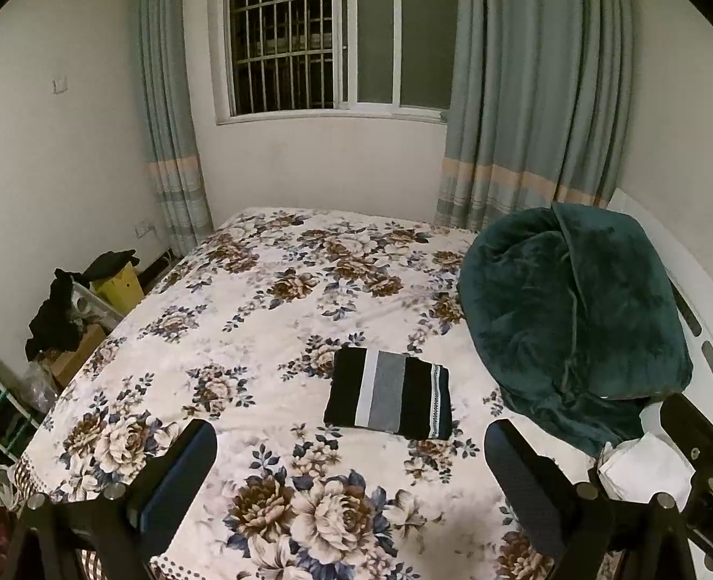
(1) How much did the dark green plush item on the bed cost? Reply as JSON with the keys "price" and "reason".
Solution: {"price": null, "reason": "I can't tell the price of the plush item from a photo."}
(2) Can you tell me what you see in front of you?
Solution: I see a bedroom with a bed under a window, a folded cloth lying on the bed, a bulky dark green plush item beside it, long curtains, and a pile of things by the left wall.
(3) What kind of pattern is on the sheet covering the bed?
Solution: It has a floral pattern of brown and cream blooms with dark bluish leaves on a pale background.
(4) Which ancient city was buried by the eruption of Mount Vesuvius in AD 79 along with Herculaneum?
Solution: Pompeii was buried in that eruption along with Herculaneum.
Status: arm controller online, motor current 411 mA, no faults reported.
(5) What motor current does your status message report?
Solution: The status message reports a motor current of 411 mA.
(6) How far does point 222,166 lie from the point of view of this shot? Reply in plain English.
Solution: Roughly 185.3 centimeters from the viewpoint.
